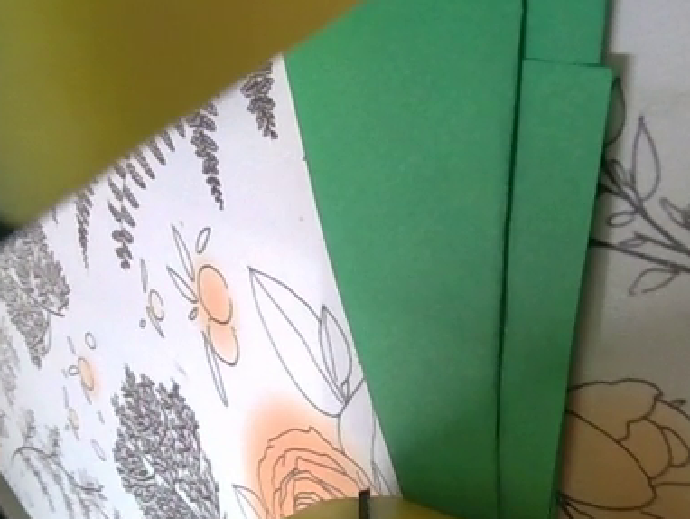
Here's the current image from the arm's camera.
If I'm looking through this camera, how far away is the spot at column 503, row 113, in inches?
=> 2.6 inches
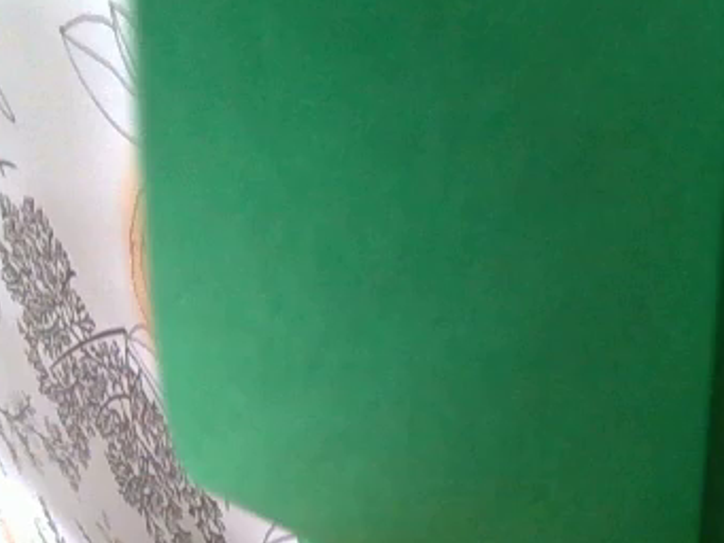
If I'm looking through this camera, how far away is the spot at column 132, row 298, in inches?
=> 5.1 inches
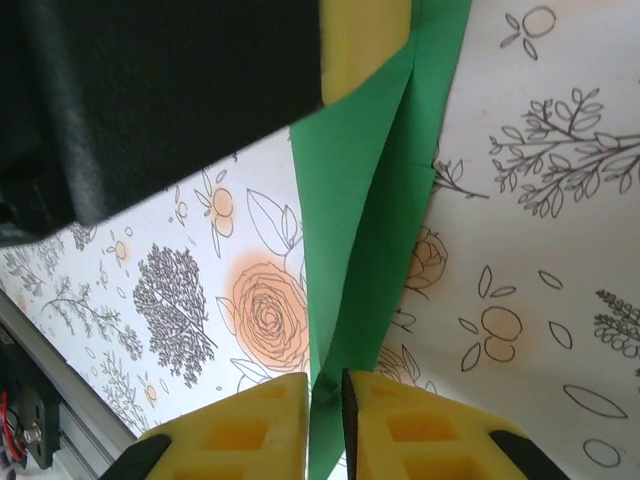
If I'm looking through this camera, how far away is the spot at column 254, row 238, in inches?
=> 5.3 inches
